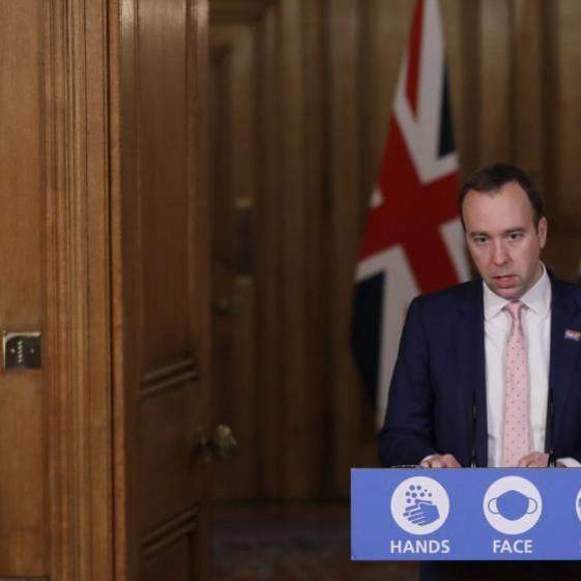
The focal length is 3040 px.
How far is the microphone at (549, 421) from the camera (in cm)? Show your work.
Opposite edges: (548, 387), (553, 466)
True size across the line of sight ≈ 14.8 cm
Size in pixels = √((553 − 548)² + (466 − 387)²) = 79 px
Distance = focal length × true size / size in pixels = 3040 × 14.8 / 79 = 569.5 cm
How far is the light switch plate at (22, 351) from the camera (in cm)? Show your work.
Opposite edges: (2, 350), (42, 351)
True size across the line of sight ≈ 7.5 cm
Size in pixels = √((42 − 2)² + (351 − 350)²) = 40 px
Distance = focal length × true size / size in pixels = 3040 × 7.5 / 40 = 570.0 cm
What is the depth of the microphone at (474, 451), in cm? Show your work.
Opposite edges: (474, 401), (474, 468)
True size across the line of sight ≈ 12.5 cm
Size in pixels = 468 − 401 = 67 px
Distance = focal length × true size / size in pixels = 3040 × 12.5 / 67 = 567.2 cm
